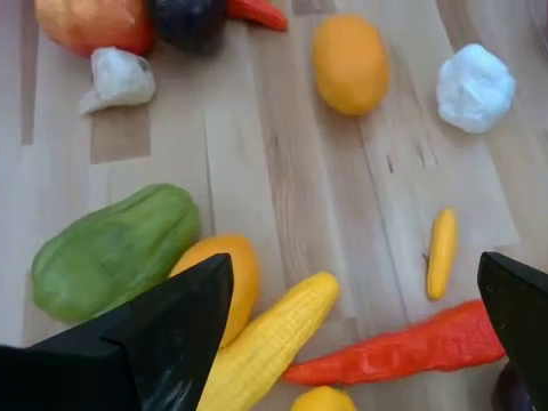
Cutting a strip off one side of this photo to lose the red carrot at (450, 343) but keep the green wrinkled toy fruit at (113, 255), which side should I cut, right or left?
Right

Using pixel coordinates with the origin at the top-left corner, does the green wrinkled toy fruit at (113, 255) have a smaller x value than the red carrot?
Yes

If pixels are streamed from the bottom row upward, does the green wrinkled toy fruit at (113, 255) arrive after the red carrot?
Yes

